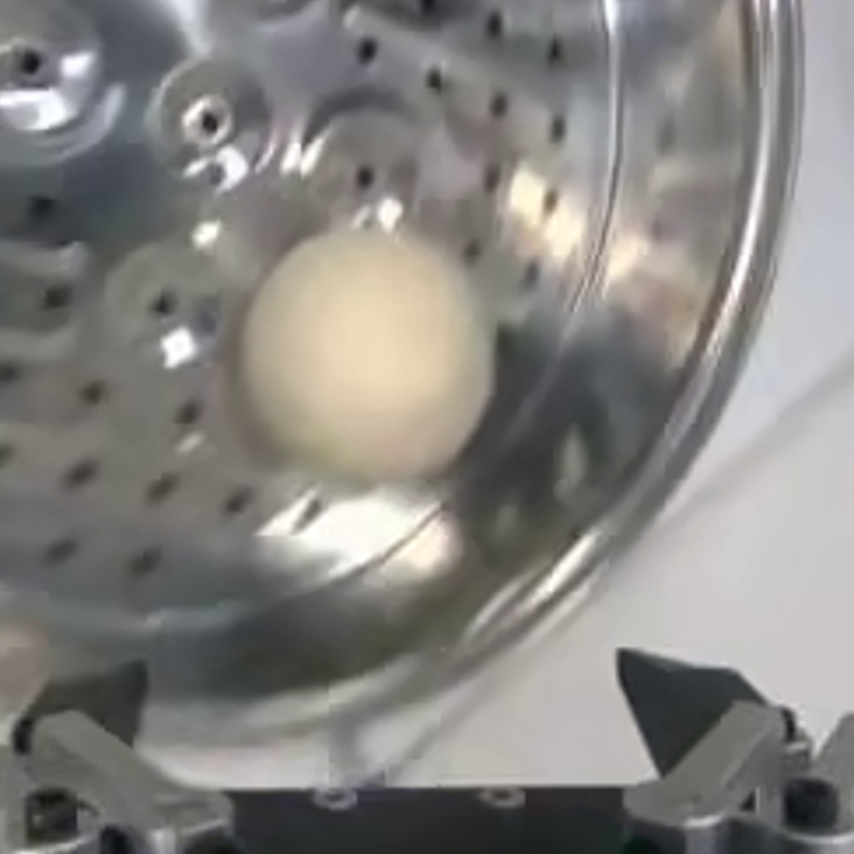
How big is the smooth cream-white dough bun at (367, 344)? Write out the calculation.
Physical size ≈ 7.2 cm
Endpoints: (367, 232), (367, 481)
Apparent size = 481 − 232 = 249 px
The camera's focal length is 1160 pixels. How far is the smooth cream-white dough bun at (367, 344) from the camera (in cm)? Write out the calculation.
Distance from the camera = focal length × physical size / apparent size = 1160 × 7.2 / 249 = 33.5 cm
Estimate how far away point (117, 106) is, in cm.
30.8
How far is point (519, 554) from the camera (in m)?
0.333
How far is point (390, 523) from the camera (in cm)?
35.2
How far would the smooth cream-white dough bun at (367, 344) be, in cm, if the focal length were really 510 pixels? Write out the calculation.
Distance from the camera = focal length × physical size / apparent size = 510 × 7.2 / 249 = 14.7 cm
